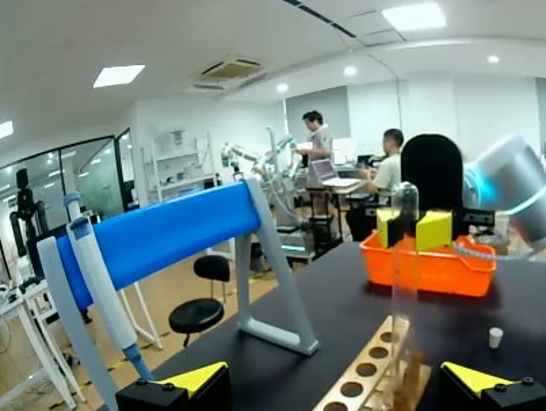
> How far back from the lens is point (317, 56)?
3977 mm
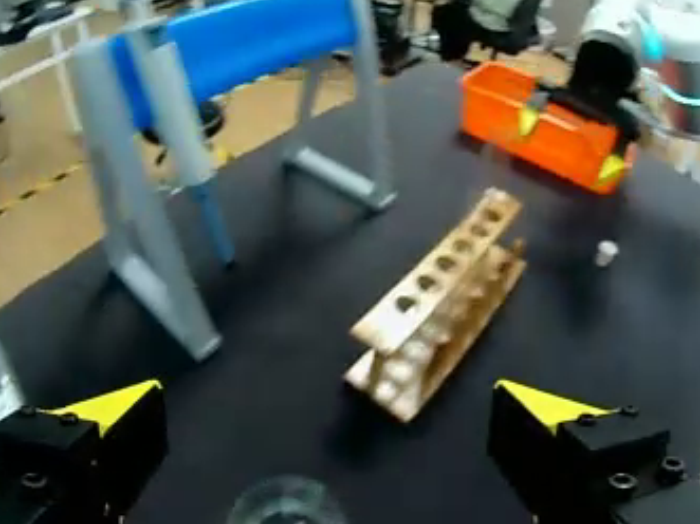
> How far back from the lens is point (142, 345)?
390 mm
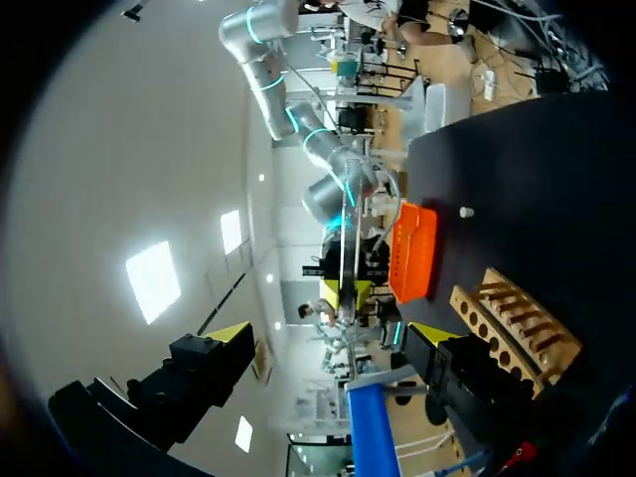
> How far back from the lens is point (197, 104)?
1771 mm
